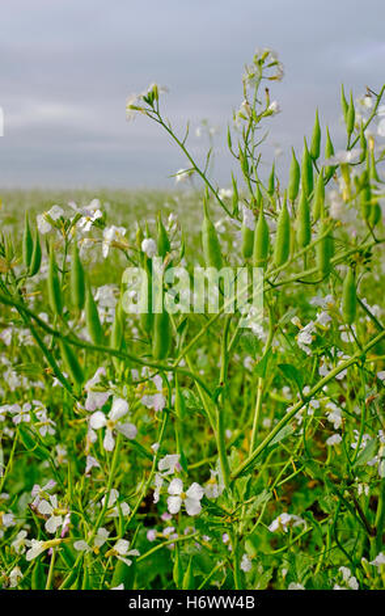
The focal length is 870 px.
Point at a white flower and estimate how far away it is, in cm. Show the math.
Location: (113, 423)
Edge pixels: (106, 450), (119, 399)
Apparent size = √((119 - 106)² + (450 - 399)²) = 53 px
True size ≈ 2.8 cm
Distance from the camera = focal length × true size / apparent size = 870 × 2.8 / 53 = 46.0 cm
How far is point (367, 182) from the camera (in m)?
0.419
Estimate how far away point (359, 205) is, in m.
0.420
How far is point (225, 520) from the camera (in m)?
0.503
